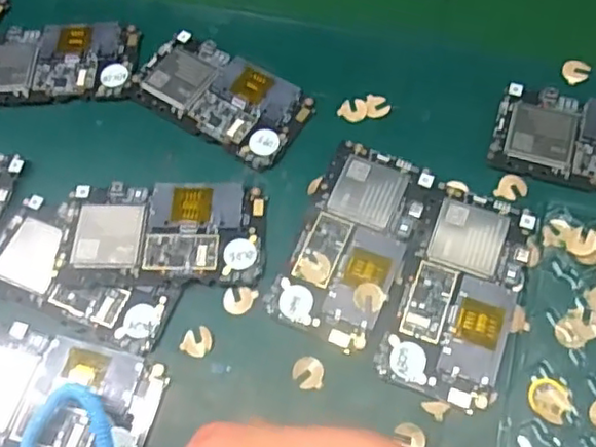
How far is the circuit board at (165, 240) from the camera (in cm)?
40.1
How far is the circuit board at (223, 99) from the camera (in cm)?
45.3
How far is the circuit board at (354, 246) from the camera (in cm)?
39.6
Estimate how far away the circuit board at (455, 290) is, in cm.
37.6
